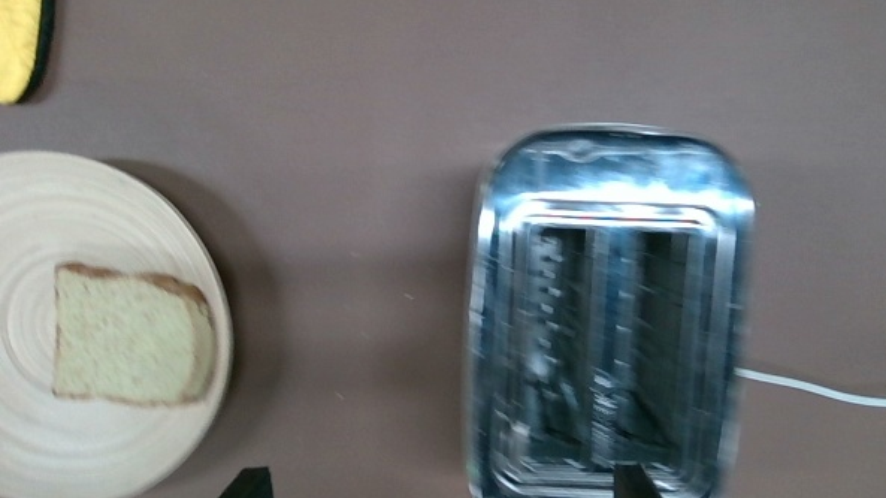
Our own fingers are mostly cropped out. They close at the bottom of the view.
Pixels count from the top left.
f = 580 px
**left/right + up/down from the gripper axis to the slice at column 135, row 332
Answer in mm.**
Shift 282 mm left and 37 mm down.

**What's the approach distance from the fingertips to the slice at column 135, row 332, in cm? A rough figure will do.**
33 cm or so.

